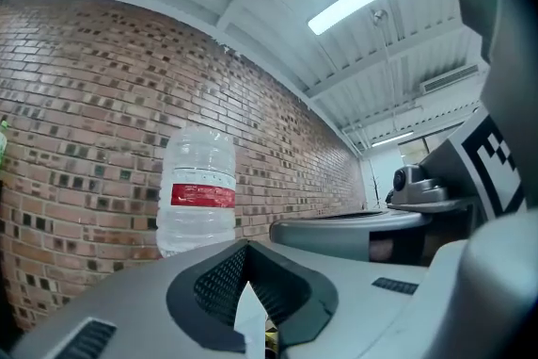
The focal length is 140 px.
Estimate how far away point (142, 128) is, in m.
0.530
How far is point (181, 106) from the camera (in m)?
0.684
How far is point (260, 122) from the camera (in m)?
1.079
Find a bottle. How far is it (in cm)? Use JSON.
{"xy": [197, 203], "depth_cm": 32.5}
